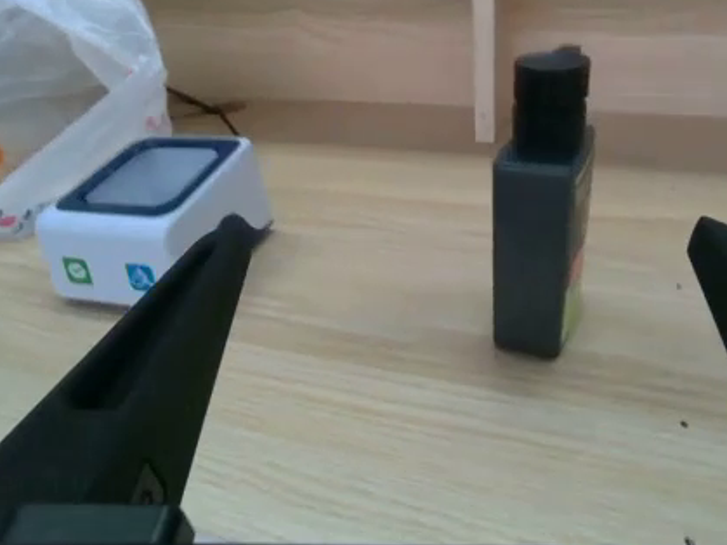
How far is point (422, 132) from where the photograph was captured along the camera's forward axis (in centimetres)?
55.0

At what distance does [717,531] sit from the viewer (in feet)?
0.647

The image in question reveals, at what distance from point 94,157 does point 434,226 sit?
27.6 cm

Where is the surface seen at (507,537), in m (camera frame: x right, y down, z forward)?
(0.054, 0.099, 0.210)

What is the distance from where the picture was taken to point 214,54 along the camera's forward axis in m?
0.719

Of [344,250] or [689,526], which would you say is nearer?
[689,526]

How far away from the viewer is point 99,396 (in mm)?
86

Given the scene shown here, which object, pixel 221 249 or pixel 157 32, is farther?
pixel 157 32

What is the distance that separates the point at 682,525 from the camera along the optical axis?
0.201m

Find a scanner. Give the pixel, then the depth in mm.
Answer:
[148,210], 337 mm

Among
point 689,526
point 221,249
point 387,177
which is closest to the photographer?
point 221,249

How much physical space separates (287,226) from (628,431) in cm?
27.6

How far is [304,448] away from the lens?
0.260 metres

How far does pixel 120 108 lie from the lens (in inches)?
18.68

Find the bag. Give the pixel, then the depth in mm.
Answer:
(72, 35), 505 mm

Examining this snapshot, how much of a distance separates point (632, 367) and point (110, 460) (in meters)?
0.251

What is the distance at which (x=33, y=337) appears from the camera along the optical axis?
0.361 meters

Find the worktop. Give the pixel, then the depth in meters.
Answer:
(365,391), 0.282 meters

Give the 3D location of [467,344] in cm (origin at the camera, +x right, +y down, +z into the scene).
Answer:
(5.5, 3.8, 29.6)

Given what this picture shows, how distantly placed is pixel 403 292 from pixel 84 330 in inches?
7.43
